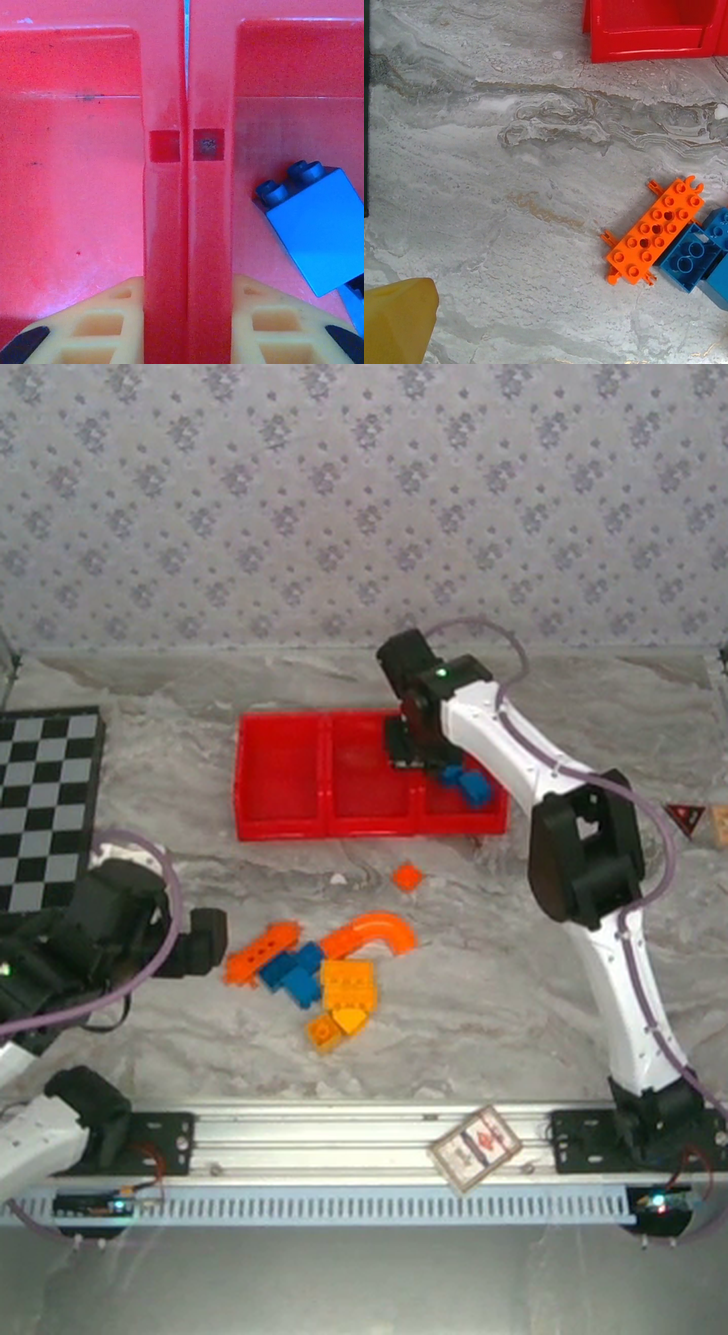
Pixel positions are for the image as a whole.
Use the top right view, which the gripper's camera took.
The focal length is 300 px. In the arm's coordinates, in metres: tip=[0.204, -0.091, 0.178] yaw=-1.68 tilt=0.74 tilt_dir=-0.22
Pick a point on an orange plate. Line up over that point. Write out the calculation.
Orange plate: at (656, 232)
Spot straight below the gripper: (565, 280)
Error right in the picture ≈ 0.075 m
Error up in the picture ≈ 0.038 m
Picture right, in the arm's axes = (cos(yaw), sin(yaw)) = (cos(-1.68), sin(-1.68)) = (-0.109, -0.994)
Picture up, in the arm's axes = (-sin(yaw), cos(yaw)) = (0.994, -0.109)
Move = error right × picture right + error up × picture up = 0.075 × (-0.109, -0.994) + 0.038 × (0.994, -0.109) = (0.030, -0.079) m
New position = tip + move = (0.204, -0.091) + (0.030, -0.079) = (0.234, -0.170) m
Length of the move = √(0.030² + (-0.079)²) = 0.085 m
Already lined up (within 0.02 m)? 0.085 ≥ 0.02, so no
